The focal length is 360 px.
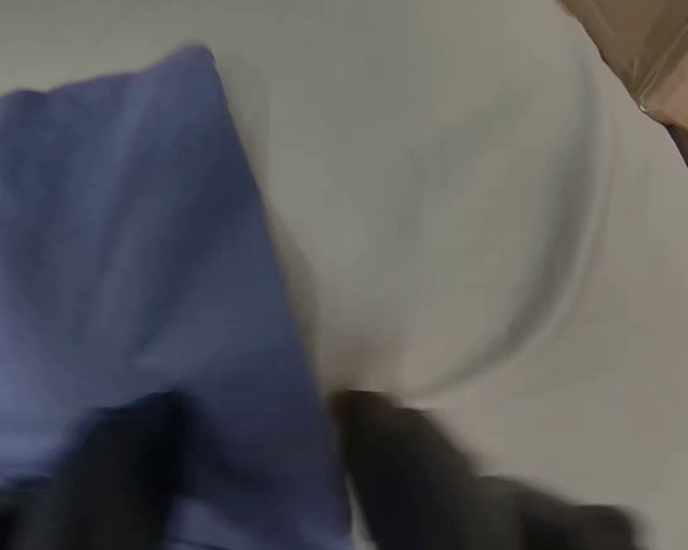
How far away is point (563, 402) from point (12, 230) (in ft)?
0.77

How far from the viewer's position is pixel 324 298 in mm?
124

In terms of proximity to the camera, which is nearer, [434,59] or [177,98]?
[177,98]

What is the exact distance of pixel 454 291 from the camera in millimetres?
134

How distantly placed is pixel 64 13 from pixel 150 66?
0.12 metres

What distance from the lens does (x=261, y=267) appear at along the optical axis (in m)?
0.12

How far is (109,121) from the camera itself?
0.12 metres

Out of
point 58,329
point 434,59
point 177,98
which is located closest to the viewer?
point 58,329

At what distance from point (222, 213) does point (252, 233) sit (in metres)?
0.01

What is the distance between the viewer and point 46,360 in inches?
3.72

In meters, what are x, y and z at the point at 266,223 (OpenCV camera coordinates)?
(-0.028, -0.019, 0.129)

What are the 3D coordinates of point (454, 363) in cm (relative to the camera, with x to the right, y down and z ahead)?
(4.1, 3.2, 12.6)

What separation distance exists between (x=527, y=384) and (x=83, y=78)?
0.25 metres

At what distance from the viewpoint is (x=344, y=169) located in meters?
0.14

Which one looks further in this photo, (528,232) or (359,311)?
(528,232)

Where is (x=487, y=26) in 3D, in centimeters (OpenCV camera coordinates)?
(11.0, -16.7, 20.3)

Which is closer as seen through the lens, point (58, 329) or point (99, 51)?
point (58, 329)

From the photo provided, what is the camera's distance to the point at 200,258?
0.12 meters

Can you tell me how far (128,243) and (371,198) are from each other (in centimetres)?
9.4

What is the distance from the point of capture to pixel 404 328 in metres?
0.13

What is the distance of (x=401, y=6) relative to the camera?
0.19 metres

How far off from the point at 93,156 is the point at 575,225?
223mm

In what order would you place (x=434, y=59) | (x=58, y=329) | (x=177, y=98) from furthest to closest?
(x=434, y=59) → (x=177, y=98) → (x=58, y=329)
